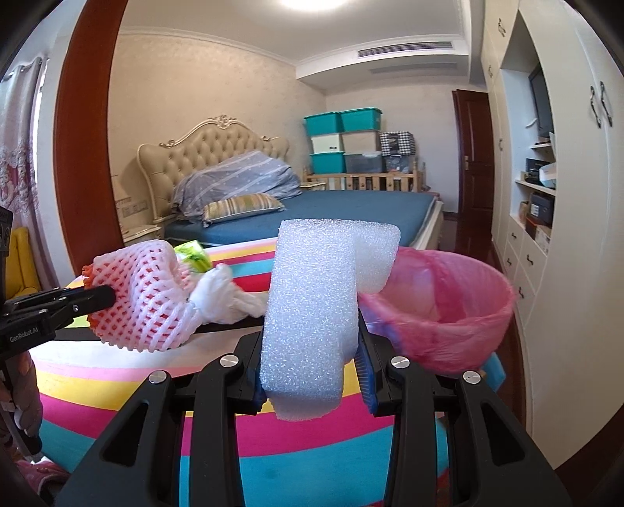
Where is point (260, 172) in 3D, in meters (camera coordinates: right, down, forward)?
(-0.502, -0.801, 2.102)

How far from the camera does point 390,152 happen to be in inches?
116.01

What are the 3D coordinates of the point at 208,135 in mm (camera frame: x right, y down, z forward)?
(-1107, -1275, 2087)

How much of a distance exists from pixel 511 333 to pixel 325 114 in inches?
139.59

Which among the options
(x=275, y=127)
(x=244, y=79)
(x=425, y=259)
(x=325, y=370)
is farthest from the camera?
(x=275, y=127)

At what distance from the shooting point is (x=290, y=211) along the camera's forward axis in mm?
1601

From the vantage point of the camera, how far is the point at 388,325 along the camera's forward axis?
9.51 inches

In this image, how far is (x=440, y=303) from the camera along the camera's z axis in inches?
15.27

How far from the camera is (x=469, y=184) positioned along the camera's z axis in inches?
117.79

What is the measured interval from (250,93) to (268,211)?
207.7 centimetres

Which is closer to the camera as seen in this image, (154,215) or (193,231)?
(193,231)

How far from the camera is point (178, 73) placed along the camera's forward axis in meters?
1.635

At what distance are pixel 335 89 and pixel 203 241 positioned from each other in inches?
156.10

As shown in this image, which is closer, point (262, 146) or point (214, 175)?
point (214, 175)

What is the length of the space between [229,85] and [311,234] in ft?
10.234

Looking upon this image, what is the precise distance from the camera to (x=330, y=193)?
2.279 metres

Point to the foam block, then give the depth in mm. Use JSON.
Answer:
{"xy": [312, 312], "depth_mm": 87}

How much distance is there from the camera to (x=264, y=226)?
1295 mm
